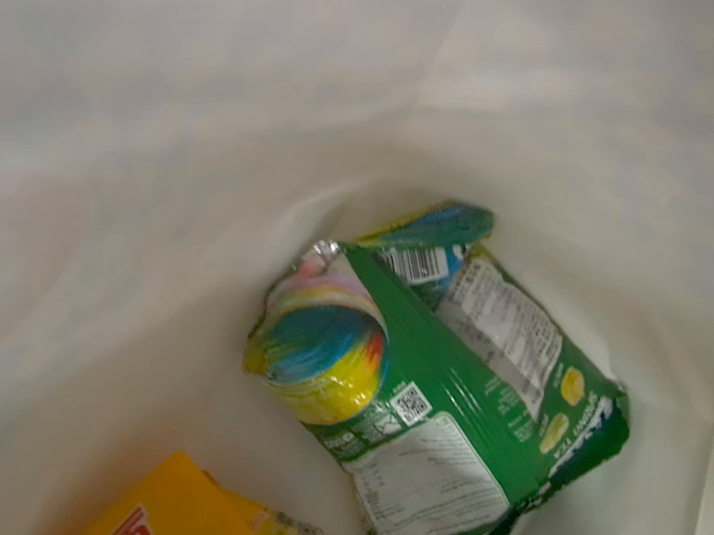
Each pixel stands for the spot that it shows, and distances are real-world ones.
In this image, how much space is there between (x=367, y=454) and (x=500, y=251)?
0.326ft

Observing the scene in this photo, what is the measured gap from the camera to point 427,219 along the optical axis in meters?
0.225

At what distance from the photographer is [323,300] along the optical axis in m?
0.216

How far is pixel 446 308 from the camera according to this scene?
227 mm

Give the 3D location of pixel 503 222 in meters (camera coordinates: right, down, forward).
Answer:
(0.059, -0.017, 0.219)

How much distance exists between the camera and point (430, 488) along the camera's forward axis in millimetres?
214

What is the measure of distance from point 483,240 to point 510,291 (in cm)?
2.4

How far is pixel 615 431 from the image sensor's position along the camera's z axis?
23.2 cm

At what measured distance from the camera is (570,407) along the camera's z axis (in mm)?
225

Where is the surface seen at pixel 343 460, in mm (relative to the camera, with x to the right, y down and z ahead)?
(-6, 77, 223)

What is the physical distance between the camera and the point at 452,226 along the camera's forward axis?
0.729 ft

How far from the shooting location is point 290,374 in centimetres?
20.6

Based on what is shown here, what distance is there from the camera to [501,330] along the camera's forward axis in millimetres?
227

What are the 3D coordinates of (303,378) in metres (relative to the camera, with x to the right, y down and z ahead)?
(-0.022, 0.041, 0.205)
